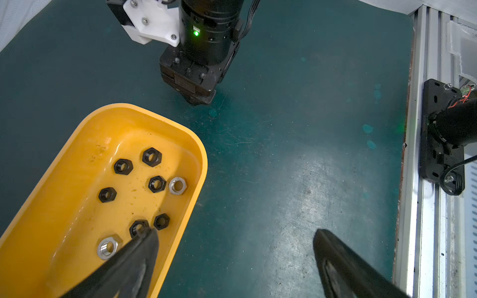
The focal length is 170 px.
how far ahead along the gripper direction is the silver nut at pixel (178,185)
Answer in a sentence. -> The forward distance from the fingertips along the tool axis to the silver nut at pixel (178,185) is 133 mm.
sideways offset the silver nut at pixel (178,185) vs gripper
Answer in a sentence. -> Taken left-right from the claw, the silver nut at pixel (178,185) is located 86 mm to the left.
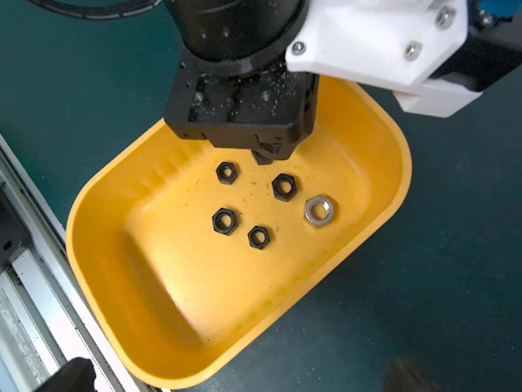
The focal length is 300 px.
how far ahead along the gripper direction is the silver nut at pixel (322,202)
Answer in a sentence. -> The forward distance from the fingertips along the tool axis to the silver nut at pixel (322,202) is 179 mm.
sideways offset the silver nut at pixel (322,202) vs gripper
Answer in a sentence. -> Taken left-right from the claw, the silver nut at pixel (322,202) is located 80 mm to the right.
